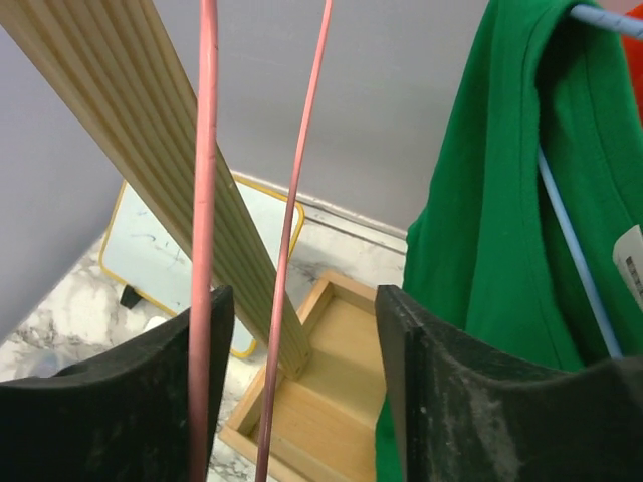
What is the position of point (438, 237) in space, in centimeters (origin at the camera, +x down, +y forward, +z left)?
(-0.5, 33.9, -9.9)

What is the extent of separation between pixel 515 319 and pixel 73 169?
2.233 ft

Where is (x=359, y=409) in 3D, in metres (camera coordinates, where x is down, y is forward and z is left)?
(0.198, 0.469, -0.043)

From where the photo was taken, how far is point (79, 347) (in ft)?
1.850

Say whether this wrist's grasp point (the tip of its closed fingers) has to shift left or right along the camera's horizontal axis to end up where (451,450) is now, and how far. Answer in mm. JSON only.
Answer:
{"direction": "right", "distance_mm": 29}

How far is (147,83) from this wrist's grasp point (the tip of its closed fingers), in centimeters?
10.5

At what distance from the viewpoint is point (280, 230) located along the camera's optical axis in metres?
0.486

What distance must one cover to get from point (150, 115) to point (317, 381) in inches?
15.88

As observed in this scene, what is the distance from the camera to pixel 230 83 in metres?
0.537

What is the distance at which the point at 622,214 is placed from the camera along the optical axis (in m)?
0.131

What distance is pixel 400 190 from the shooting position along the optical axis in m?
0.543

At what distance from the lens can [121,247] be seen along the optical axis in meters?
0.585

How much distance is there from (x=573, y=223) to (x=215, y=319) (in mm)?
146

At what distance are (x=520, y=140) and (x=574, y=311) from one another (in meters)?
0.081

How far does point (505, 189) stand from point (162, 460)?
0.654 feet

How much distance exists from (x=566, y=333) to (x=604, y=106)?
0.088 m

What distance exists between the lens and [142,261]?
567 mm

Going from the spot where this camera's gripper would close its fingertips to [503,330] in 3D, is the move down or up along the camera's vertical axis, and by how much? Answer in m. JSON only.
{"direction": "down", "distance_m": 0.035}

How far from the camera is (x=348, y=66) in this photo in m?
0.423

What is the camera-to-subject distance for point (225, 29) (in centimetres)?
46.3

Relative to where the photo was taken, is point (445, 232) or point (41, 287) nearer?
point (445, 232)

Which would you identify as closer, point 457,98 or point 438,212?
point 457,98

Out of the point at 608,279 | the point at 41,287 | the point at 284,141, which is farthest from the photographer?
the point at 41,287

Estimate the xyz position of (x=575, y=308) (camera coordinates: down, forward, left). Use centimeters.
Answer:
(2.7, 15.8, -10.2)

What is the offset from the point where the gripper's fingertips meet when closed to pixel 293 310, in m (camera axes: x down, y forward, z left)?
(0.050, 0.247, 0.023)

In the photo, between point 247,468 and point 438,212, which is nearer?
point 438,212

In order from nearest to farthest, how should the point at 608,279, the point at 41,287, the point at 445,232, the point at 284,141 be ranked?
the point at 608,279 < the point at 445,232 < the point at 284,141 < the point at 41,287
